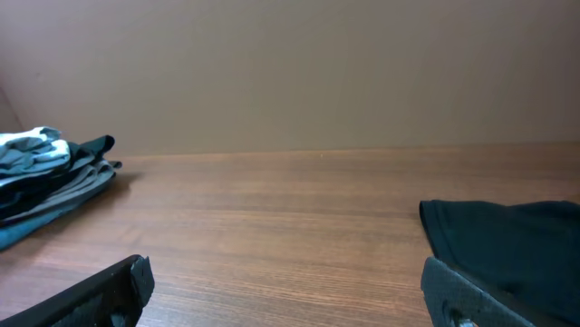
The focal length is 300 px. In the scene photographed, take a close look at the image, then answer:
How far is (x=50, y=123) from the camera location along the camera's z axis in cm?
82.0

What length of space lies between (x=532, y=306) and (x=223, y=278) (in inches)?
11.91

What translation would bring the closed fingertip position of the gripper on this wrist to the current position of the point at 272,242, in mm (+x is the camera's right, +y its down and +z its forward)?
(-20, 71, 297)

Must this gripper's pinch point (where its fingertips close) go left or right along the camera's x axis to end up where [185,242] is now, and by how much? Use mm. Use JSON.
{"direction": "left", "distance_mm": 146}

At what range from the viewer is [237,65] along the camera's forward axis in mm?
600

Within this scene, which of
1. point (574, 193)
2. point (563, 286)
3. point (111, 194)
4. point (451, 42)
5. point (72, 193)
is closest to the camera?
point (563, 286)

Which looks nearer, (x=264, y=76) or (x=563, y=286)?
(x=563, y=286)

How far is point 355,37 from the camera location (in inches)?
20.47

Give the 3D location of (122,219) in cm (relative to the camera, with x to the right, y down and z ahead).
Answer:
(-28.4, 9.8, 50.4)

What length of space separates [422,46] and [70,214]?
2.316 ft

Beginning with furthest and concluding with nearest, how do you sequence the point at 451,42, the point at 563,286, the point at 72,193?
the point at 72,193
the point at 451,42
the point at 563,286

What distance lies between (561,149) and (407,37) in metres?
0.317

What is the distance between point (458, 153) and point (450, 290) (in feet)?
1.714

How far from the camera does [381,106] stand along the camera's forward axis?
56.6 cm

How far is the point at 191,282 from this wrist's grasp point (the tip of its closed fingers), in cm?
29.8

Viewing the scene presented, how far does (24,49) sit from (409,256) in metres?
0.958

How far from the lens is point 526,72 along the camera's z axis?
1.573 ft

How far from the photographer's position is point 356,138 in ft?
1.999

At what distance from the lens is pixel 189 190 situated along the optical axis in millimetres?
563

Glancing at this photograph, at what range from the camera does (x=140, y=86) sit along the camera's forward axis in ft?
2.241

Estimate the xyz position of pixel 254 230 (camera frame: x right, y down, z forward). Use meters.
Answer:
(-0.047, 0.097, 0.420)

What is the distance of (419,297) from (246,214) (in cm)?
26.4

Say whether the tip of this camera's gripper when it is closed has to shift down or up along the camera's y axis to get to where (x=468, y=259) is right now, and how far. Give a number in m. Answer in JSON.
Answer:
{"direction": "down", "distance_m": 0.067}

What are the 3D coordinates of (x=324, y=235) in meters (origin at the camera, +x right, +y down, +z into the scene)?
(0.049, 0.096, 0.387)

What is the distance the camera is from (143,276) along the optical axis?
0.092 meters

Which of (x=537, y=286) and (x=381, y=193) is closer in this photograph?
(x=537, y=286)

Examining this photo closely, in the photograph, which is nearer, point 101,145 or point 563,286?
point 563,286
